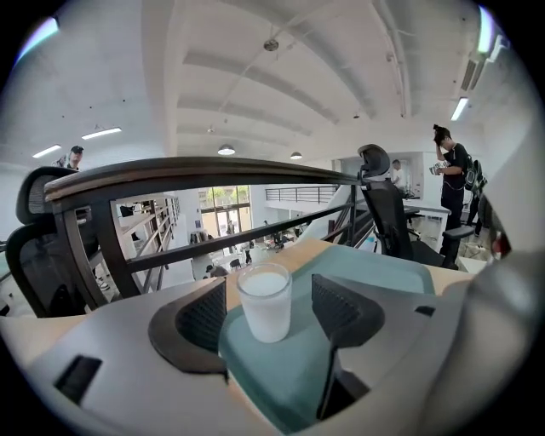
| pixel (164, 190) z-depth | 24 centimeters |
